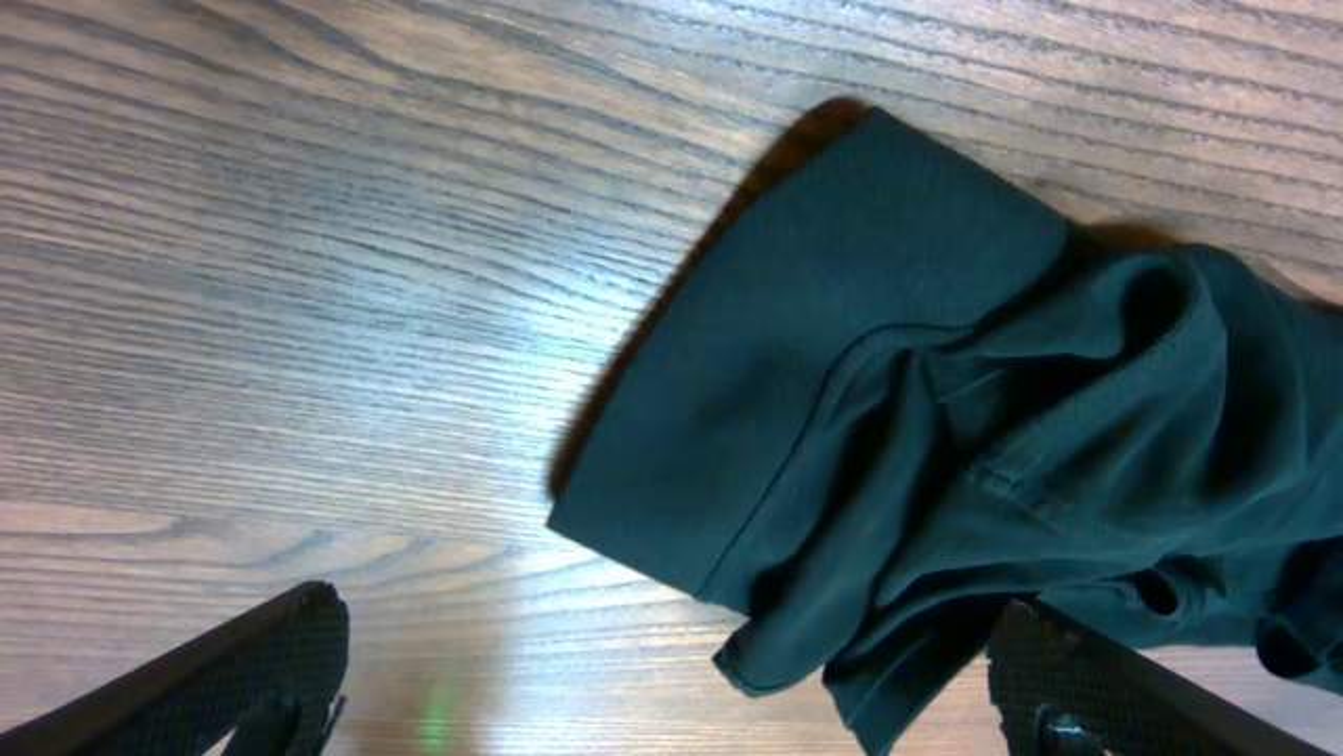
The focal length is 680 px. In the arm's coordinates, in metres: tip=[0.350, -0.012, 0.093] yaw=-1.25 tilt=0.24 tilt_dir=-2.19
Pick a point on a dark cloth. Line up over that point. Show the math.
Dark cloth: pixel (953, 412)
Where the gripper would land: (616, 270)
Gap right in the image ≈ 0.101 m
Gap up in the image ≈ -0.050 m
Image right, in the arm's axes = (cos(yaw), sin(yaw)) = (cos(-1.25), sin(-1.25)) = (0.315, -0.949)
Image up, in the arm's axes = (-sin(yaw), cos(yaw)) = (0.949, 0.315)
Move = gap right * image right + gap up * image up = 0.101 * (0.315, -0.949) + (-0.050) * (0.949, 0.315) = (-0.016, -0.112) m
New position = tip + move = (0.350, -0.012) + (-0.016, -0.112) = (0.334, -0.124) m
Distance to move = sqrt((-0.016)^2 + (-0.112)^2) = 0.113 m
Lined up before moving (within 0.02 m)? 0.113 >= 0.02, so no
